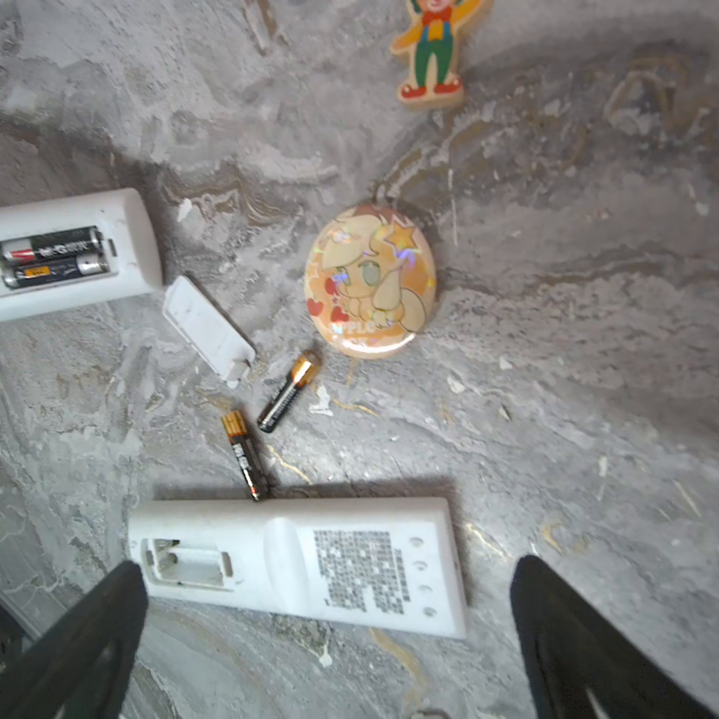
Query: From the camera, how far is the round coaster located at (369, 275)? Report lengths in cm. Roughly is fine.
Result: 16
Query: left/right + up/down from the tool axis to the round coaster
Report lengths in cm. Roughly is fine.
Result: right: 2, then up: 4
